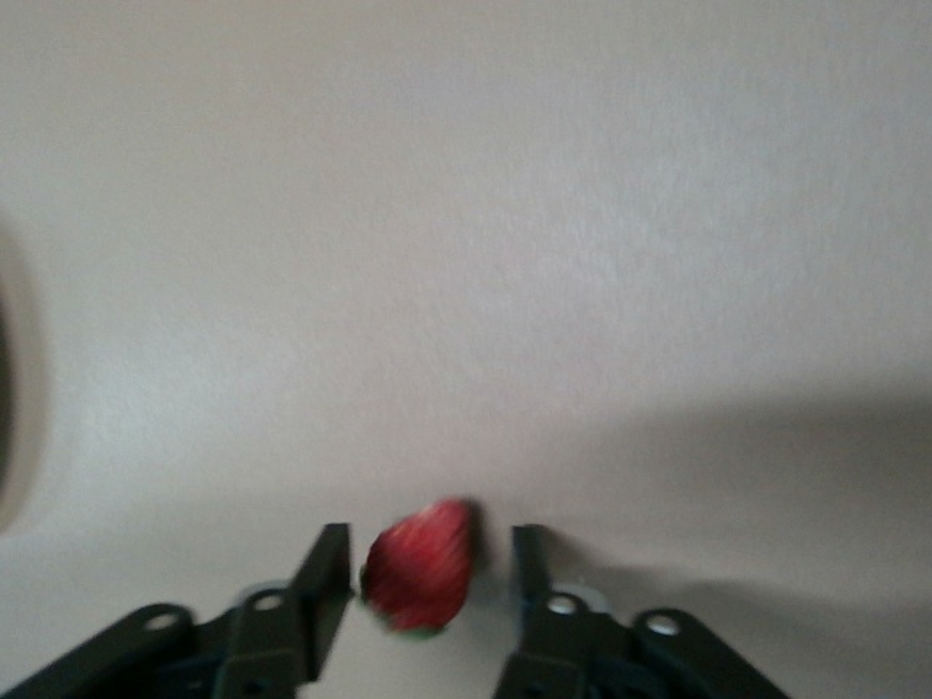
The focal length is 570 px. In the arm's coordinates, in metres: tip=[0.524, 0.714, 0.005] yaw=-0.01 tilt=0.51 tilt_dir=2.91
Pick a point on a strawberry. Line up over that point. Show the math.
Strawberry: pixel (418, 564)
Where the gripper would land: (432, 556)
Offset right in the picture: about 0.005 m (measured in the arm's xy plane; from this camera angle, the point appears left of the landing spot)
Offset up in the picture: about 0.004 m
Picture right, in the arm's axes = (cos(yaw), sin(yaw)) = (cos(-0.01), sin(-0.01)) = (1.000, -0.010)
Picture up, in the arm's axes = (-sin(yaw), cos(yaw)) = (0.010, 1.000)
Move = offset right * picture right + offset up * picture up = 0.005 * (1.000, -0.010) + 0.004 * (0.010, 1.000) = (0.005, 0.004) m
New position = tip + move = (0.524, 0.714) + (0.005, 0.004) = (0.529, 0.718) m
Distance to move = sqrt(0.005^2 + 0.004^2) = 0.006 m
Lined up before the move (within 0.02 m)? 0.006 < 0.02, so yes
